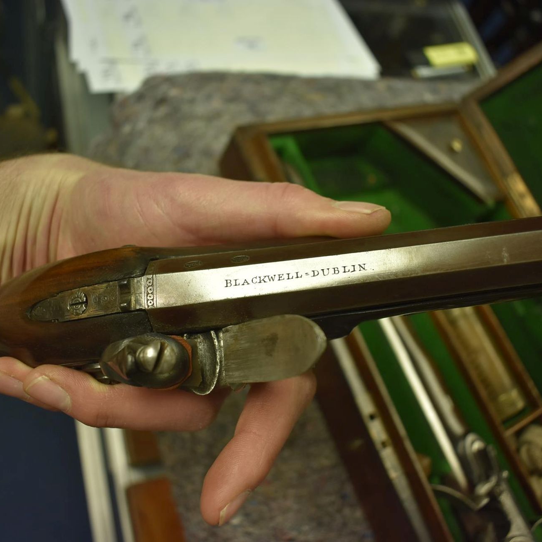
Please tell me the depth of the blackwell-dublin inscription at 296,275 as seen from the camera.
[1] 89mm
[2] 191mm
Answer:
2
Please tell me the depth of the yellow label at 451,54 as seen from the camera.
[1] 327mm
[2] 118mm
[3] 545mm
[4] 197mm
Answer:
3
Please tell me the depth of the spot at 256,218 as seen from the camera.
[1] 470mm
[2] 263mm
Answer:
2
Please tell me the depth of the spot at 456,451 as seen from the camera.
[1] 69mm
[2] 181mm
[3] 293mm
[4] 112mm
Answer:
3
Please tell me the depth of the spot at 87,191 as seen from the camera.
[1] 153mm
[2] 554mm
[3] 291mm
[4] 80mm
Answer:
3
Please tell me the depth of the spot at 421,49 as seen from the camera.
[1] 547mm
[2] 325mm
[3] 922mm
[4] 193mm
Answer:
1
